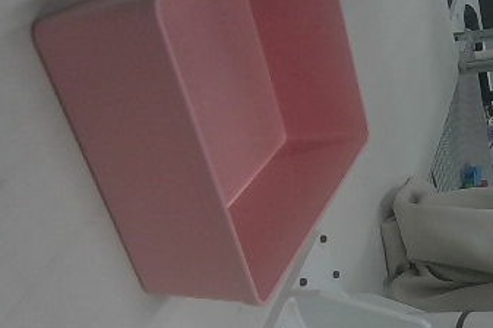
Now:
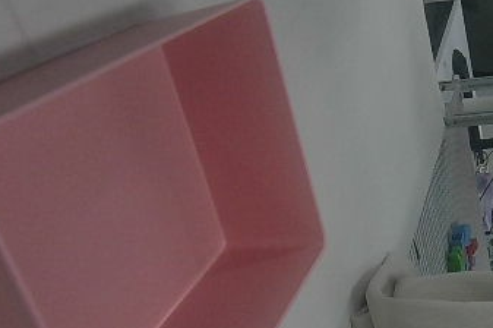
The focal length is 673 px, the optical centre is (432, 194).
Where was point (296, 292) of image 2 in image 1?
[349, 168]
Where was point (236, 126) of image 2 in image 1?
[298, 34]
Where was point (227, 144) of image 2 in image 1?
[290, 50]
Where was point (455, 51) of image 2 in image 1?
[467, 6]
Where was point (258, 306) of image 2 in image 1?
[320, 177]
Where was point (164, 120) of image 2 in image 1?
[241, 27]
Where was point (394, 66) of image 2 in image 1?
[414, 9]
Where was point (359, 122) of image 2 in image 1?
[385, 55]
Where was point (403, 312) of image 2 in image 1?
[426, 218]
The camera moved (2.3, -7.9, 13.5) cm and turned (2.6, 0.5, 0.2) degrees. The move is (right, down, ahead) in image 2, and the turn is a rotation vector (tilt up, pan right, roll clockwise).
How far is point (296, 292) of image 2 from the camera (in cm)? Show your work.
Same point in image 1: (349, 168)
Lens distortion: small
Corrected for the turn = (349, 168) rotated by (-2.6, -0.5, -0.2) degrees = (343, 199)
Disparity in y = 199 − 292 = -93 px
Pixels from centre = 199 − 194 = 5 px
Depth = (focal length × move down − pixels from centre × move ahead) ÷ disparity = (673 × (-7.9) − 5 × 13.5) ÷ (-93) = (-5316.7 − 67.5) ÷ (-93) = -5384.2 ÷ (-93) = 57.9 cm
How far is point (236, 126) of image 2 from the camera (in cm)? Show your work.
Same point in image 1: (298, 34)
Lens distortion: small
Corrected for the turn = (298, 34) rotated by (-2.6, -0.5, -0.2) degrees = (293, 66)
Disparity in y = 66 − 126 = -60 px
Pixels from centre = 66 − 194 = -128 px
Depth = (focal length × move down − pixels from centre × move ahead) ÷ disparity = (673 × (-7.9) − (-128) × 13.5) ÷ (-60) = (-5316.7 − (-1728)) ÷ (-60) = -3588.7 ÷ (-60) = 59.8 cm
